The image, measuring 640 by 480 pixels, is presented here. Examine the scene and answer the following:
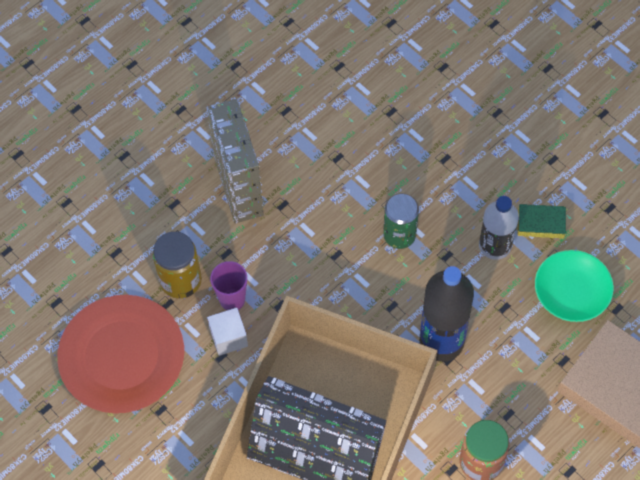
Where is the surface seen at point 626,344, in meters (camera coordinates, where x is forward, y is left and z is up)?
(2.882, -0.580, -0.198)

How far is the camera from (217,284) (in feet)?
9.644

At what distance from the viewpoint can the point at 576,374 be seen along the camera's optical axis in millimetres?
2857

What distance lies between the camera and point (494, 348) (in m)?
2.935

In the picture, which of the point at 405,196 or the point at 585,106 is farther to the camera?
the point at 585,106

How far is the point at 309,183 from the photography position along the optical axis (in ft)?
10.153

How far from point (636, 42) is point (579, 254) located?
0.532 m

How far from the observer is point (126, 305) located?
297.1 cm

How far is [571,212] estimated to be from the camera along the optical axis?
305.9 centimetres

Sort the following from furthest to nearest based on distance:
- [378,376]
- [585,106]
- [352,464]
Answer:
[585,106], [378,376], [352,464]

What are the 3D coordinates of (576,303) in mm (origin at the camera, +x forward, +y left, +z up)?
(2969, -500, -124)

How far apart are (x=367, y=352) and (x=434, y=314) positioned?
9.38 inches

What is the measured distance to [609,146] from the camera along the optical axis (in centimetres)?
312.3

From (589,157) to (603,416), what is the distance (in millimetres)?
567

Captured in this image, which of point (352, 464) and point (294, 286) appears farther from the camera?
point (294, 286)

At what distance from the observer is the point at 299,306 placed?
112.53 inches

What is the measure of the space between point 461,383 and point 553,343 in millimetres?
198

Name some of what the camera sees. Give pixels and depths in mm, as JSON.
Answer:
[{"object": "box", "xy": [313, 435], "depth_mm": 2716}, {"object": "can", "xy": [400, 220], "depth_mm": 2920}]
